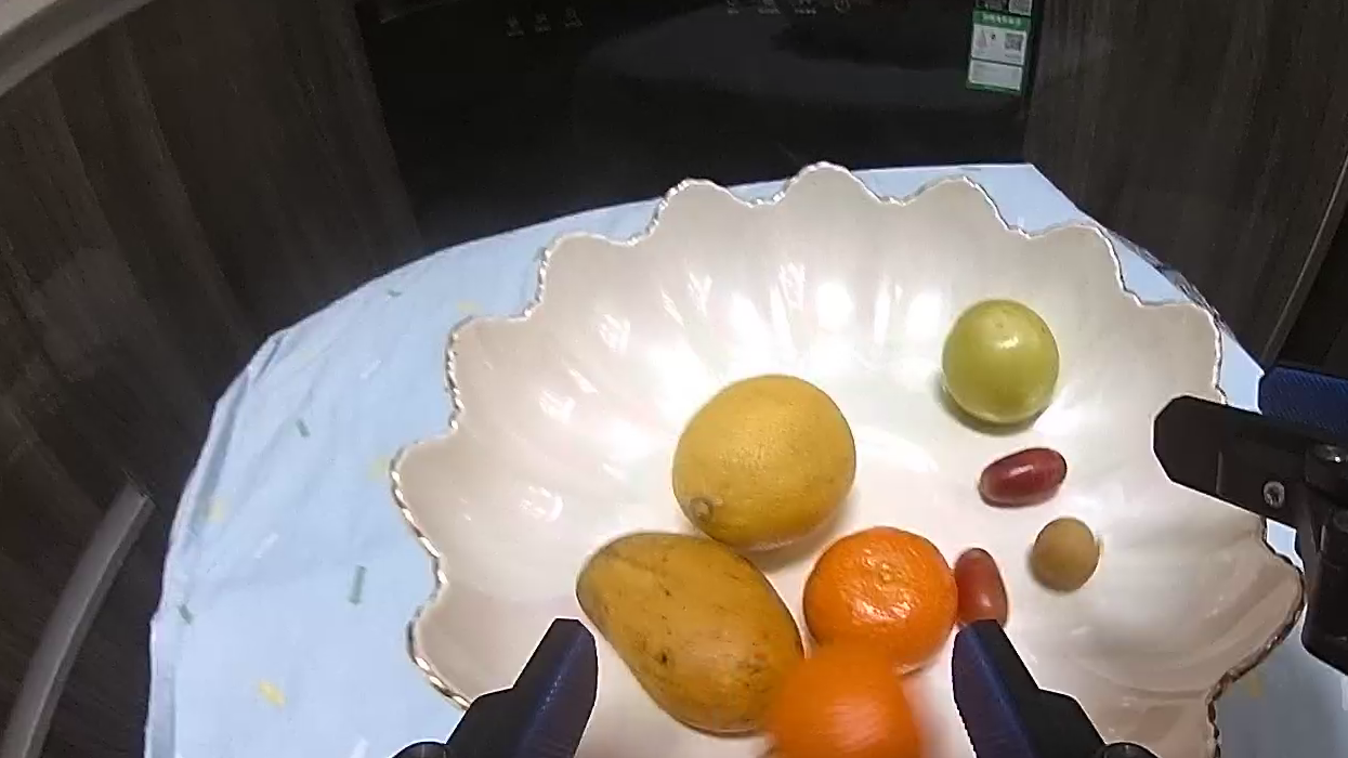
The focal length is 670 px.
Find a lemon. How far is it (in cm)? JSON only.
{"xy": [763, 462], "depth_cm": 19.2}
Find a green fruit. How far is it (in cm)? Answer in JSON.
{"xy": [999, 360], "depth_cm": 23.6}
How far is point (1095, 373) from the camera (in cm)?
24.8
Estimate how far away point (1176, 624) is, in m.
0.171
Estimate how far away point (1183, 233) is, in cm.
48.6
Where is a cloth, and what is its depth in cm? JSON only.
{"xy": [274, 547], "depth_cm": 22.8}
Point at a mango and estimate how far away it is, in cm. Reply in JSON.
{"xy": [688, 630], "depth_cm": 16.9}
